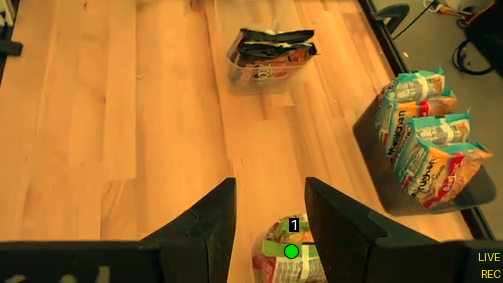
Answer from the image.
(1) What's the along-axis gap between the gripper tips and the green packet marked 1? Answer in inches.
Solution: 4.0 in.
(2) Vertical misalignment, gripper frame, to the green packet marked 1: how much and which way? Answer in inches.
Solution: 5.2 in down in the tool frame.
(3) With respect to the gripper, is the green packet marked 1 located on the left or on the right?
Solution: Right, I think.
